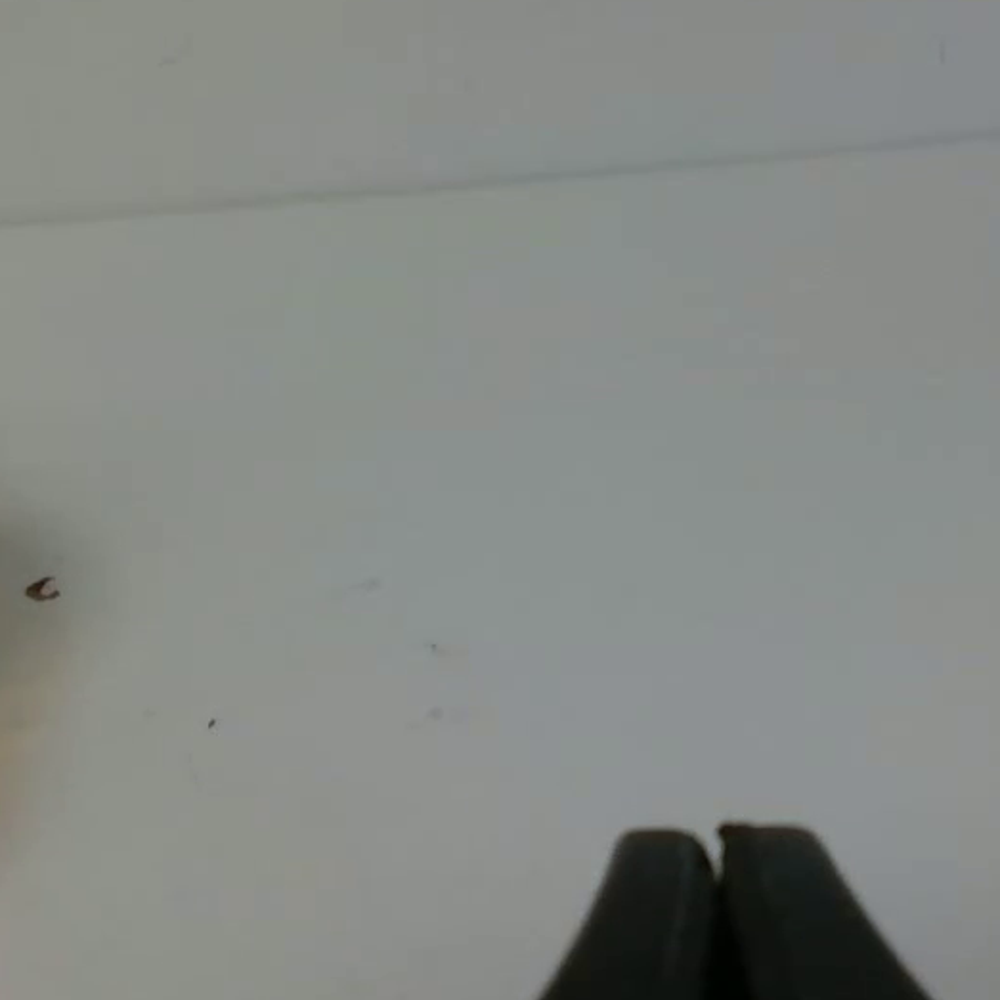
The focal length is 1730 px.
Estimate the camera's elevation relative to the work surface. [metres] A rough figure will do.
About 0.25 m.
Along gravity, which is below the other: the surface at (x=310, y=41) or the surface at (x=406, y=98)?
The surface at (x=406, y=98).
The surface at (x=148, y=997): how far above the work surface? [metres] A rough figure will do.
About 0.00 m.
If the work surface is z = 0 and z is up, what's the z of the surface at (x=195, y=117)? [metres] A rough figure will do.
About 0.03 m.
